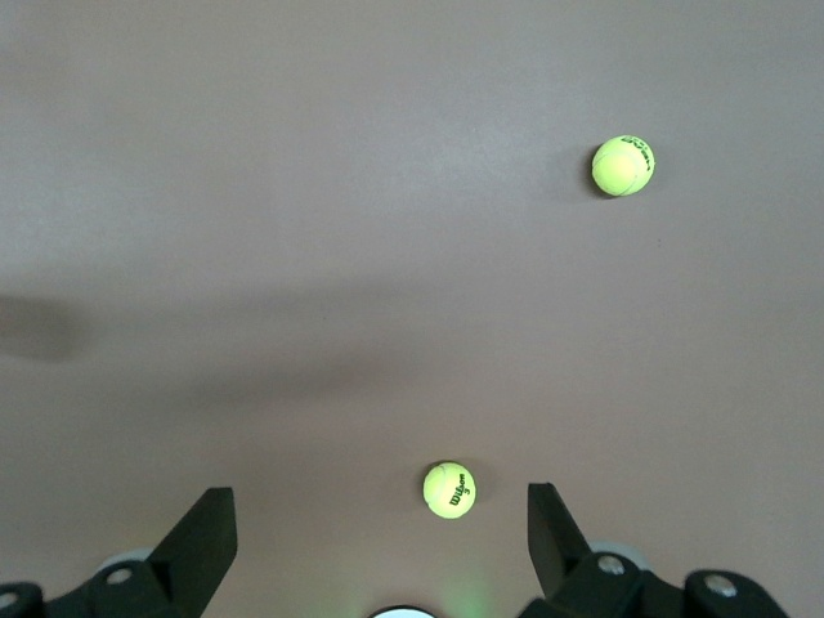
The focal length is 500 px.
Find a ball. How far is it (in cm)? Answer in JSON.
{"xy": [447, 488], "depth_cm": 63.1}
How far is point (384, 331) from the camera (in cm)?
64.0
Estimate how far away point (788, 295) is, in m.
0.635
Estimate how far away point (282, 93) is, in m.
0.579
